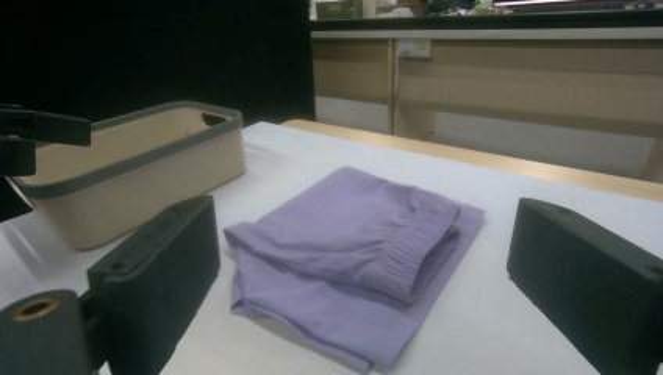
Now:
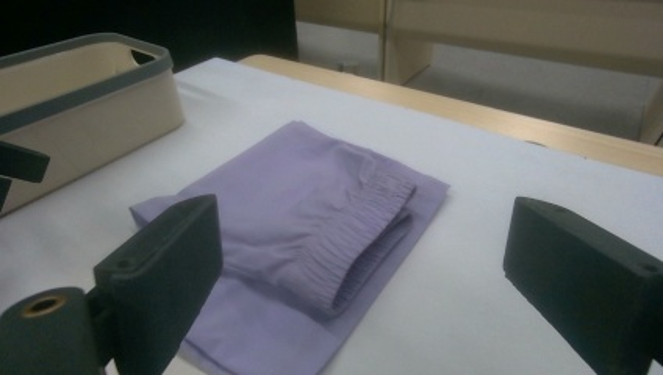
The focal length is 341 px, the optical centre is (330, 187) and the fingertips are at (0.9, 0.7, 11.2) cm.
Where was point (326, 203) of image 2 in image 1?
[388, 222]
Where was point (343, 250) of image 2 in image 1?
[414, 250]
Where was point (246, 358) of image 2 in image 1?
[344, 335]
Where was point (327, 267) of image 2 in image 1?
[403, 263]
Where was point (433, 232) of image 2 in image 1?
[478, 245]
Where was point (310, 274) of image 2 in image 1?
[389, 268]
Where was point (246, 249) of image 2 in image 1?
[330, 255]
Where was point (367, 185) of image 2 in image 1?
[419, 209]
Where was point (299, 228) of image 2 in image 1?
[373, 237]
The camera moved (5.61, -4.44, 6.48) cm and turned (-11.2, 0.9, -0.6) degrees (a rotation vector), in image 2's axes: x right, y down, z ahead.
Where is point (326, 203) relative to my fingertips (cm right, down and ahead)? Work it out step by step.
Same point in image 1: (388, 222)
Lens distortion: small
With the camera's turn undone = (388, 222) rotated by (11.2, -0.9, 0.6) degrees = (382, 156)
Shift in x = 382 - 326 = 56 px
Pixels from centre = 382 - 330 = 52 px
Depth = (focal length × move right - pixels from centre × move ahead) / shift = (341 × 5.61 - 52 × 6.48) / 56 = (1913.01 - 336.96) / 56 = 1576.05 / 56 = 28.1 cm
Right of the camera = (x - centre x) × depth / focal length = (326 - 330) × 28.1 / 341 = -0.3 cm
Down from the camera = (y - centre y) × depth / focal length = (203 - 187) × 28.1 / 341 = 1.3 cm
From the fingertips = (right, down, depth) - fingertips = (-0.3, 1.3, 28.1) - (0.9, 0.7, 11.2) = (-1.2, 0.6, 16.9) cm
Between the fingers? no
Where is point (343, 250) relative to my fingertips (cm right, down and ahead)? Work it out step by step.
Same point in image 1: (414, 250)
Lens distortion: small
With the camera's turn undone = (414, 250) rotated by (11.2, -0.9, 0.6) degrees = (407, 183)
Shift in y = 183 - 250 = -67 px
Pixels from centre = 183 - 187 = -4 px
Depth = (focal length × move down - pixels from centre × move ahead) / shift = (341 × (-4.44) - (-4) × 6.48) / (-67) = (-1514.04 - (-25.92)) / (-67) = -1488.12 / (-67) = 22.2 cm
Right of the camera = (x - centre x) × depth / focal length = (343 - 330) × 22.2 / 341 = 0.8 cm
Down from the camera = (y - centre y) × depth / focal length = (250 - 187) × 22.2 / 341 = 4.1 cm
From the fingertips = (right, down, depth) - fingertips = (0.8, 4.1, 22.2) - (0.9, 0.7, 11.2) = (-0.1, 3.4, 11.0) cm
Between the fingers? no
